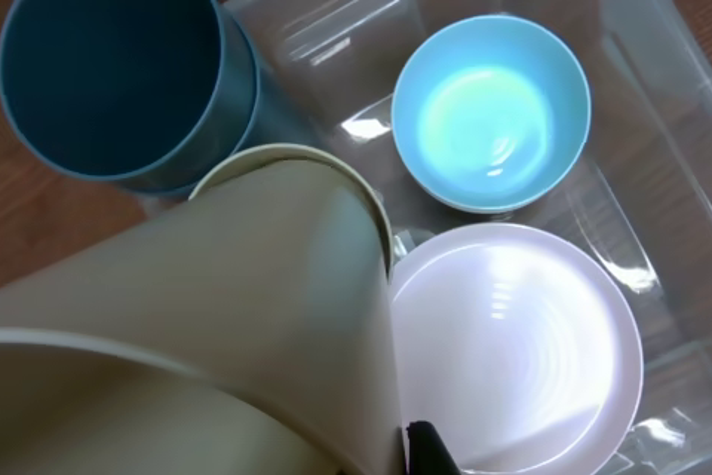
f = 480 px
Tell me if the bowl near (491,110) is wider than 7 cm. Yes.
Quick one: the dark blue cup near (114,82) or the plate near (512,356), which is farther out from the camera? The plate.
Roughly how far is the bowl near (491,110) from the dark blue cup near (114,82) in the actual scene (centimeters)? 22 cm.
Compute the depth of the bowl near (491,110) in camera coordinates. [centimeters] 33 cm.
